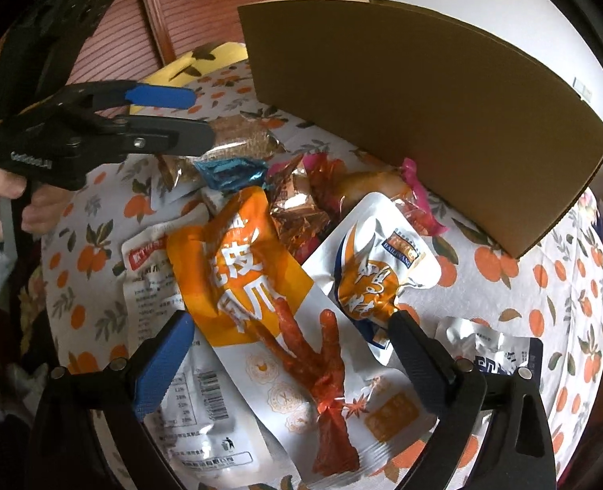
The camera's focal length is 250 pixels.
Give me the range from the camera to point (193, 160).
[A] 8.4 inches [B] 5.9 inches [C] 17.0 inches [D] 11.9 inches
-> B
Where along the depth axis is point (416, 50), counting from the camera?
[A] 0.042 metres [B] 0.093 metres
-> B
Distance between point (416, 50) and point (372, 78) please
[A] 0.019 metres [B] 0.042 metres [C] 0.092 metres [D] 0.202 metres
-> B
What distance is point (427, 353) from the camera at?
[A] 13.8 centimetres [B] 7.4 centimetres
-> B
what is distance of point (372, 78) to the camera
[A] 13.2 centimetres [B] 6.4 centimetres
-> A
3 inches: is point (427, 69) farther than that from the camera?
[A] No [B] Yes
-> B
